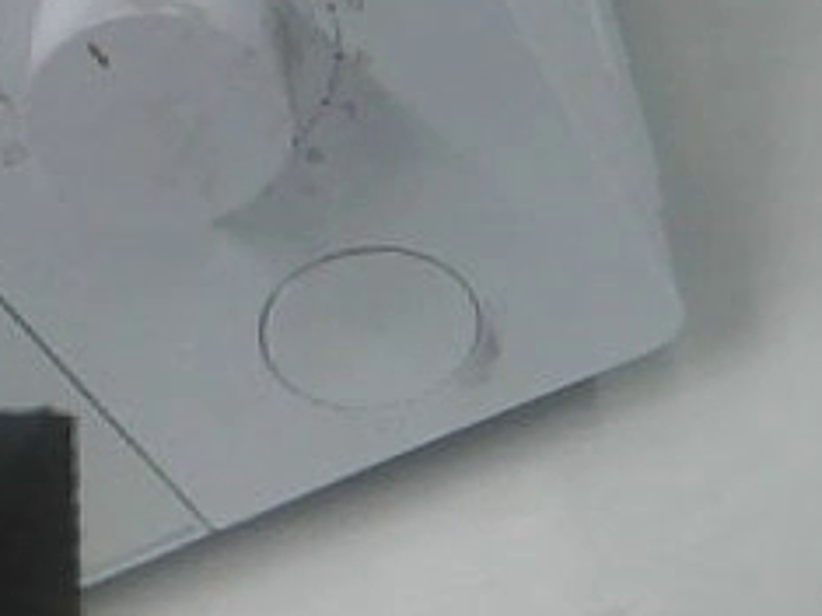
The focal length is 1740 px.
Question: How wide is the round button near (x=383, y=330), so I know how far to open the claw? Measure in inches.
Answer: Close to 1.5 inches.

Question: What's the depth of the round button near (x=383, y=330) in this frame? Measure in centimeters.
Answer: Its depth is about 28.3 centimeters.

